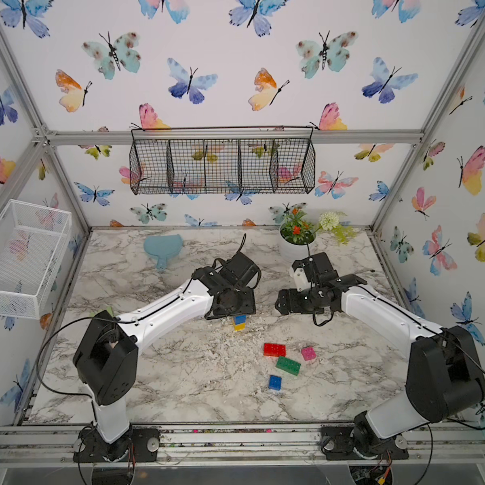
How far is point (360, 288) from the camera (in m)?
0.60
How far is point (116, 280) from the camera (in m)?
1.08
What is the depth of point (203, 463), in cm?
73.5
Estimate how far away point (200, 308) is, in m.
0.57
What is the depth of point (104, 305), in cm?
101.4
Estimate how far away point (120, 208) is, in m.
1.21
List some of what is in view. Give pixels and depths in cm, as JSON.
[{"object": "pink small lego brick", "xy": [308, 353], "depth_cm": 88.6}, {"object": "aluminium front rail", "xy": [473, 445], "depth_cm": 76.3}, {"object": "potted plant white pot", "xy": [297, 235], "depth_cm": 101.1}, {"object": "green lego brick", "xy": [291, 367], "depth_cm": 86.4}, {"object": "blue small lego brick", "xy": [275, 382], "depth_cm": 83.7}]
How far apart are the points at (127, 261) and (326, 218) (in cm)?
71.6
